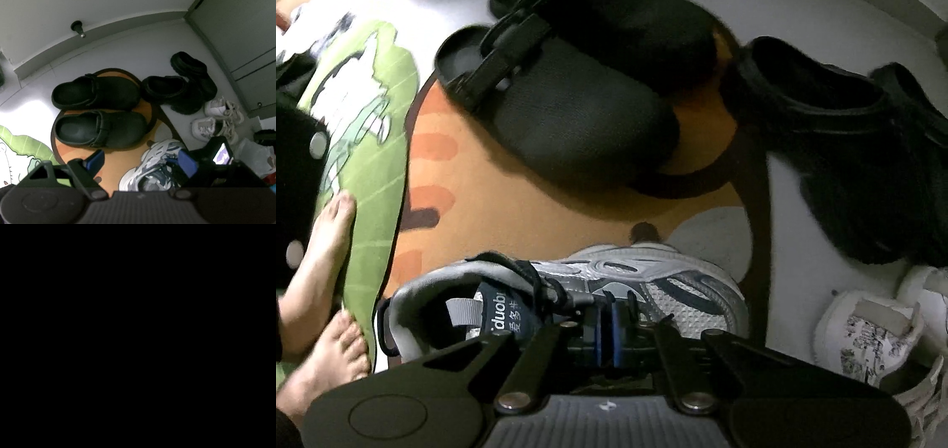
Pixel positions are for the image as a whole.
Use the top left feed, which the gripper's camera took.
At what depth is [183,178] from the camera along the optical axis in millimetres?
279

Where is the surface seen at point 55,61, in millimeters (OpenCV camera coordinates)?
(-306, -191, 454)

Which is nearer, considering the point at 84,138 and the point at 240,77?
the point at 84,138

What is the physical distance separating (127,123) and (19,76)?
42.4 cm

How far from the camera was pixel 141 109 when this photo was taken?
505mm

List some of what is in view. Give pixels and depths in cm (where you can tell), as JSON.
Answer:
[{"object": "cabinet", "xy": [259, 39]}, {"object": "doorstop", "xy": [78, 27], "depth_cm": 38.4}, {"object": "green cartoon mat", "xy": [16, 154]}]

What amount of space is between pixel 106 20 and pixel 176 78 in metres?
0.34

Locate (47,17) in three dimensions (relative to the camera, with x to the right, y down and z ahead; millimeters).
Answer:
(-255, -270, 284)

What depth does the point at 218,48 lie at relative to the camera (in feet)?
2.19

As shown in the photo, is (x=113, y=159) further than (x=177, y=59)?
No

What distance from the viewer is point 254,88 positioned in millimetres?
591

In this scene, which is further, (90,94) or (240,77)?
(240,77)

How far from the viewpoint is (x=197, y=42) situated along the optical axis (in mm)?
700

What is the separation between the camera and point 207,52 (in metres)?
0.70

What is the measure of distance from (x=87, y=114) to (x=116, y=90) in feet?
0.36

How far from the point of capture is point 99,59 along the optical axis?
1.660ft

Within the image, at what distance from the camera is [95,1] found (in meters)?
0.34

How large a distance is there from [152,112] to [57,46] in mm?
411
